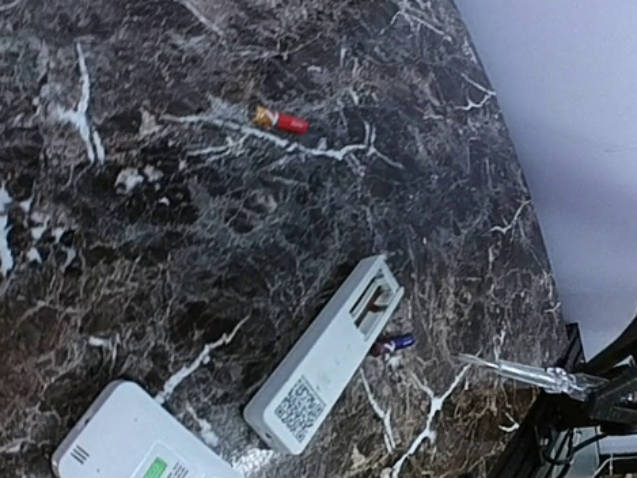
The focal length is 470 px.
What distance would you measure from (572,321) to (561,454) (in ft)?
0.856

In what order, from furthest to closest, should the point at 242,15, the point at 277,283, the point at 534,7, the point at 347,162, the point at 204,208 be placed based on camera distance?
the point at 534,7 > the point at 347,162 > the point at 242,15 > the point at 277,283 > the point at 204,208

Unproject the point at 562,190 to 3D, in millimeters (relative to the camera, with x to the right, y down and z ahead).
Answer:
(401, -82, 693)

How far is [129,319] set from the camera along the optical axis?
205 mm

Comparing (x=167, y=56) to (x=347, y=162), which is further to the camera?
(x=347, y=162)

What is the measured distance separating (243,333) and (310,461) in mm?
90

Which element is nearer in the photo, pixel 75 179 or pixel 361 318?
pixel 75 179

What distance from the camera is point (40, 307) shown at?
17.6cm

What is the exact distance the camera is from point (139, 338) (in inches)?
8.14

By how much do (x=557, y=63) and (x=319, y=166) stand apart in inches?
22.11

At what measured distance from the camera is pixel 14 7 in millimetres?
190

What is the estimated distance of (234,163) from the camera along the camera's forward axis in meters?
0.275

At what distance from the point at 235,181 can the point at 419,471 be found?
25.6cm

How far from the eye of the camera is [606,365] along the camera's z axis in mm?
201

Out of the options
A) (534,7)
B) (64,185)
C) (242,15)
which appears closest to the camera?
(64,185)

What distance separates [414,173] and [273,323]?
22.2cm

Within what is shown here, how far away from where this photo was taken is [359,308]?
292mm

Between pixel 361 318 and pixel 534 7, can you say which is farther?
pixel 534 7

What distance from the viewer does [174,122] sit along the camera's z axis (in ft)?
0.819

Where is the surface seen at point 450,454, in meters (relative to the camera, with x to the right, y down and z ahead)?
(0.114, 0.184, 0.361)

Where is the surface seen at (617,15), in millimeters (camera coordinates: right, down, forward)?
(470, -355, 573)

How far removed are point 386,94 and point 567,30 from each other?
45.0 centimetres

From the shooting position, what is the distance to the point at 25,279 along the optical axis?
0.572ft
